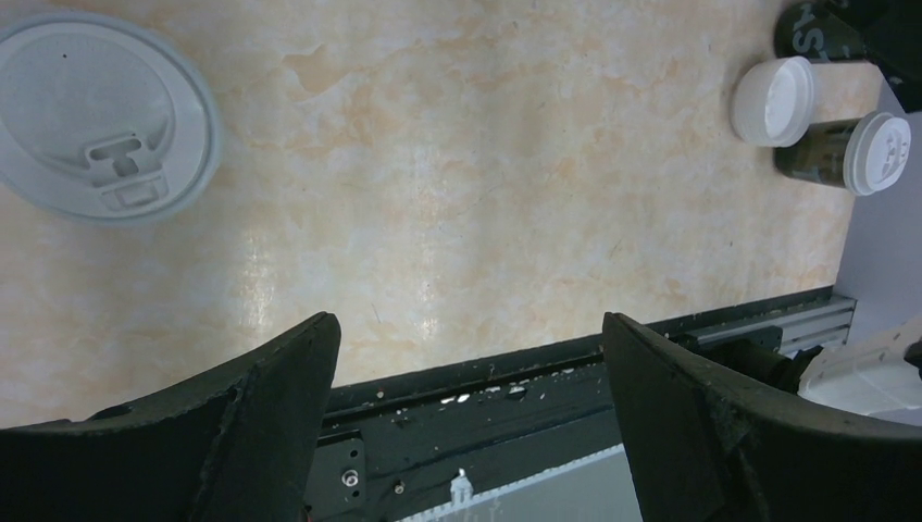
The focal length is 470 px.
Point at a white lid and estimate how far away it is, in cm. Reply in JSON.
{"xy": [882, 136], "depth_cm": 49.4}
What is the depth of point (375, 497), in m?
0.418
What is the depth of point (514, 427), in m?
0.483
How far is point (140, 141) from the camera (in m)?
0.203
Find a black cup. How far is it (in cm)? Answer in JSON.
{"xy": [814, 37], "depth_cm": 48.8}
